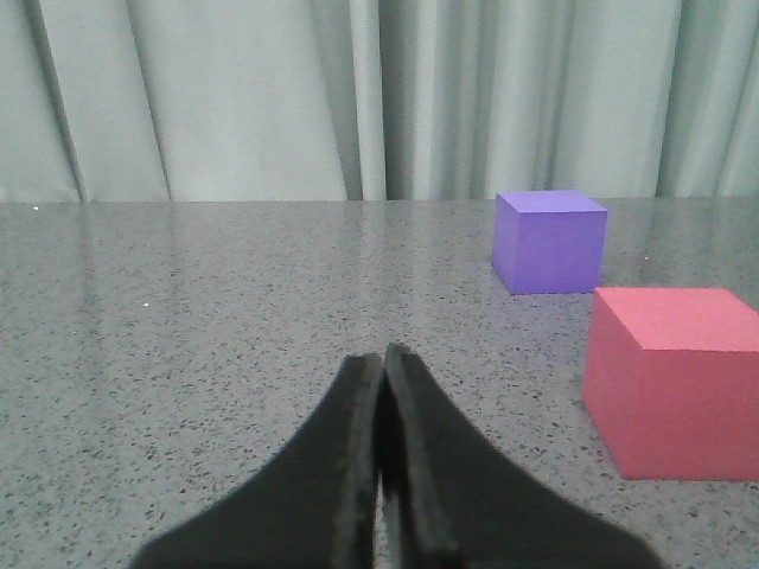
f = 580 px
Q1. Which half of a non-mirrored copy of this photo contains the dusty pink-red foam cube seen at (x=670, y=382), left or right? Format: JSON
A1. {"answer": "right"}

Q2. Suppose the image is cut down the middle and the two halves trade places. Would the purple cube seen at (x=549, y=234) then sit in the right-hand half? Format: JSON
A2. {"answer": "no"}

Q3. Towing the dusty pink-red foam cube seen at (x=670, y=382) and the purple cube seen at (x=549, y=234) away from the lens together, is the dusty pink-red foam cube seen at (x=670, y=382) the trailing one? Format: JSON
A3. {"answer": "yes"}

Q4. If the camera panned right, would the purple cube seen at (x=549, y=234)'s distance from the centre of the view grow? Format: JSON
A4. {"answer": "no"}

